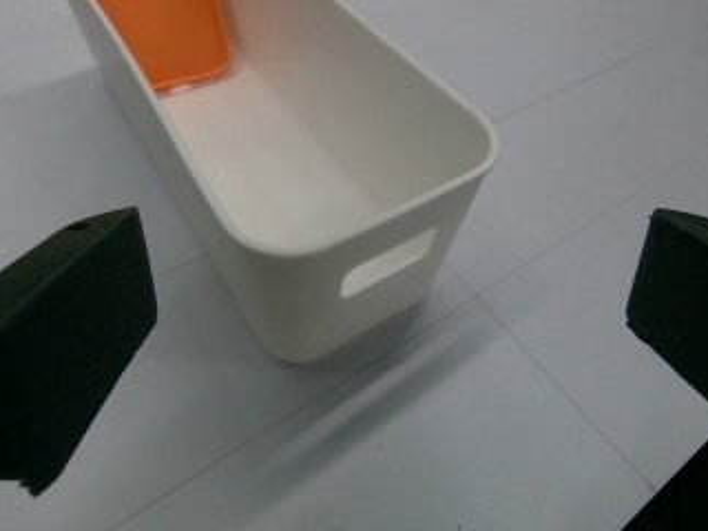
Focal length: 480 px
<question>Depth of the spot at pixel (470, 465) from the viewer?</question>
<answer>7.4 inches.</answer>
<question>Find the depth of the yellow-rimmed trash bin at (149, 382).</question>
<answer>Not visible.</answer>
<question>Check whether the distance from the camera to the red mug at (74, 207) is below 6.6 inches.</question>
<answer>Not found.</answer>
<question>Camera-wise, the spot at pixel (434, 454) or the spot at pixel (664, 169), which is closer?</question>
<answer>The spot at pixel (434, 454).</answer>
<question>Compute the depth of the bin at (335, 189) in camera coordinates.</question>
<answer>10.4 inches.</answer>
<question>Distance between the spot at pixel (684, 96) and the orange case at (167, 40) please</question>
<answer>14.1 inches.</answer>
